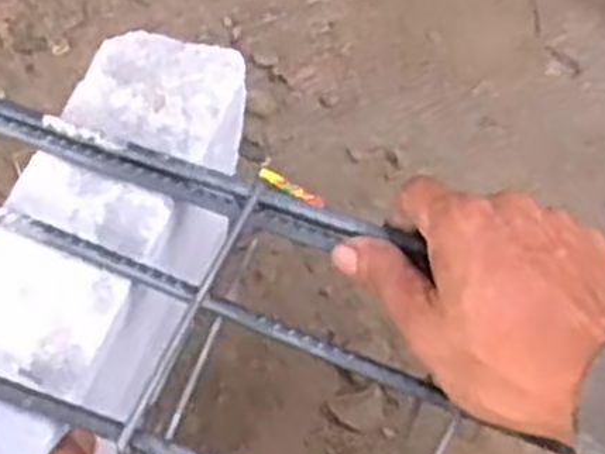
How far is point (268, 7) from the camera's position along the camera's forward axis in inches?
31.40

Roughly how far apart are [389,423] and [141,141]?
0.844 ft

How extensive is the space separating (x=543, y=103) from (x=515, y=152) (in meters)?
0.049

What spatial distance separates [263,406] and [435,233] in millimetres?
271

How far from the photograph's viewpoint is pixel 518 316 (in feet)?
1.352

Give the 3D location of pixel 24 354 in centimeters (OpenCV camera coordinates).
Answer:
(-12.4, 5.6, 46.9)

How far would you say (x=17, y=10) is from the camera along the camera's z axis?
782mm

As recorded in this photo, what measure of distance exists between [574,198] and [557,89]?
0.292 feet

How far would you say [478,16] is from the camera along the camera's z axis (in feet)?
2.624

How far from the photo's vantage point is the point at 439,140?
2.467 feet

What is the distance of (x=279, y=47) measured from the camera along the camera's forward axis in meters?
0.781

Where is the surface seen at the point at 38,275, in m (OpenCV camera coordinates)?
(-0.122, 0.022, 0.481)

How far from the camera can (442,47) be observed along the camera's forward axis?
30.86 inches

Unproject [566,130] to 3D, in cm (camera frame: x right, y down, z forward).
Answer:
(19.2, -7.1, 75.9)

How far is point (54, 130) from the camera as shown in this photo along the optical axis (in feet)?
1.661

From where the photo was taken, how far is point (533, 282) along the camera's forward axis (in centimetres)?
42.0

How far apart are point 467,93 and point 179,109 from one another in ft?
1.016

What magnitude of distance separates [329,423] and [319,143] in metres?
0.200
